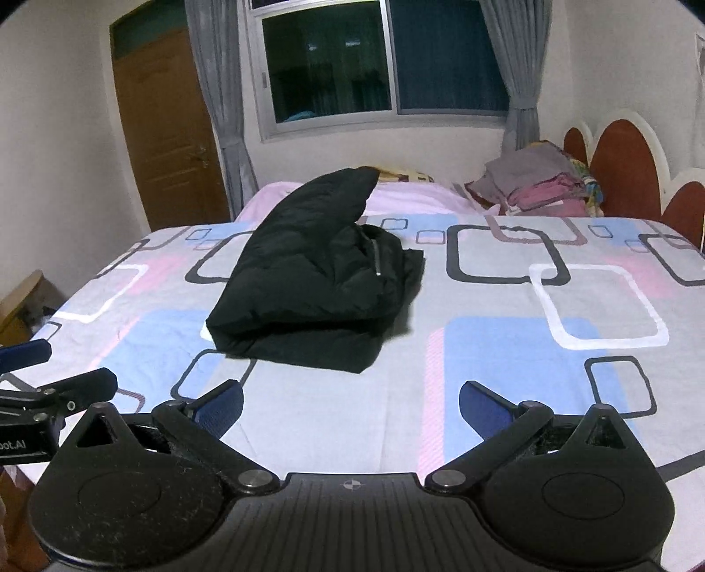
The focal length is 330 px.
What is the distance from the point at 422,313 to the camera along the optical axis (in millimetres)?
387

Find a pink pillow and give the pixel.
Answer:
(396,198)

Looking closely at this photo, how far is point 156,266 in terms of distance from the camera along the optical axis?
1.923 ft

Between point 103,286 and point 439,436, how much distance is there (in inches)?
27.32

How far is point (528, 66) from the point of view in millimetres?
1358

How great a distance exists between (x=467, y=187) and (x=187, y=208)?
1912 millimetres

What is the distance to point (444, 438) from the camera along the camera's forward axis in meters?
0.247

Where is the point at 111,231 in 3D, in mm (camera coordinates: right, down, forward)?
(-1859, -580, 1978)

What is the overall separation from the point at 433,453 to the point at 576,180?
1.531 metres

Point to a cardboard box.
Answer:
[22,303]

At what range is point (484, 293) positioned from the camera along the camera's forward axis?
1.342 ft

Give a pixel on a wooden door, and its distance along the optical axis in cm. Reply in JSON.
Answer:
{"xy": [162, 128], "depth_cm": 178.6}

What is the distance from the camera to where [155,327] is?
410 mm

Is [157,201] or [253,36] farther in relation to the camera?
[157,201]

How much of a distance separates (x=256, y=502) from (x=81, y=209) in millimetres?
2607

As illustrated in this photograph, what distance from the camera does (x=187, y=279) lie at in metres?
0.518

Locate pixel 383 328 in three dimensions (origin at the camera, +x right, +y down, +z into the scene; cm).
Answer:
(3.3, 2.3, 36.6)

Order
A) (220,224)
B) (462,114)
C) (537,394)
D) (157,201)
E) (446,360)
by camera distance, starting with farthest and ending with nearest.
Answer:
(157,201), (462,114), (220,224), (446,360), (537,394)

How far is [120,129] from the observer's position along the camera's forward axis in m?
1.776

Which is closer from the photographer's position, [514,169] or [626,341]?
[626,341]
